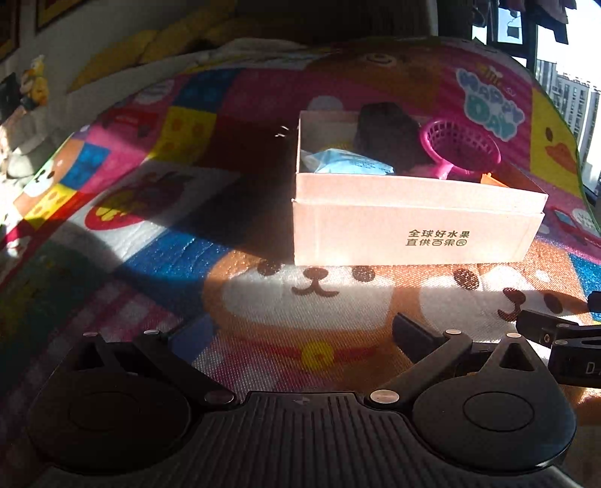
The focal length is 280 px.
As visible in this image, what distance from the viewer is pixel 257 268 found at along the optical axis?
193 millimetres

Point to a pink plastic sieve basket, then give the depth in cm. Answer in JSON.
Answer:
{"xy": [462, 146], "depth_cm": 23.3}

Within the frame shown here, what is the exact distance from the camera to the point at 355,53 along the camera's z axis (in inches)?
14.10

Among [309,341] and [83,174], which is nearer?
[309,341]

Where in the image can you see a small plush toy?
(36,82)

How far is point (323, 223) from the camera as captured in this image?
17.1 cm

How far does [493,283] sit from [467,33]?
1025mm

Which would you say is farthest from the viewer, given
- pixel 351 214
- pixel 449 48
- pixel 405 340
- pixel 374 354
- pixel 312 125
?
pixel 449 48

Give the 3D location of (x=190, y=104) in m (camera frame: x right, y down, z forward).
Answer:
(-0.171, -0.221, 0.373)

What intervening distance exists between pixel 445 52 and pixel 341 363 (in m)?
0.488

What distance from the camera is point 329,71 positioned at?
33.9 centimetres

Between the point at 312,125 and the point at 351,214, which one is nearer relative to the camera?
the point at 351,214

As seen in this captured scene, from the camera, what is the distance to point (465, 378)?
0.061 m

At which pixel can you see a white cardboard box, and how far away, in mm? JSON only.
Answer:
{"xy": [375, 225], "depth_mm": 170}

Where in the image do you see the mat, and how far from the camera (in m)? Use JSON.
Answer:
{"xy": [244, 180], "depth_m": 0.308}

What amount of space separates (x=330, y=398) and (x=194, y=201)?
25.5 centimetres

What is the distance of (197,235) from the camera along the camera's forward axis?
0.733 ft

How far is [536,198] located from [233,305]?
22.7 cm

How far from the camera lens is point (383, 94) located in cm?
33.0

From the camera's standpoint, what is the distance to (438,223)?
167 millimetres

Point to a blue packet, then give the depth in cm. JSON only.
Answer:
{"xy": [349, 163], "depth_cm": 20.3}

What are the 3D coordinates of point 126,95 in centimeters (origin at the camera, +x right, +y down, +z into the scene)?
(-65.5, -57.0, 79.3)
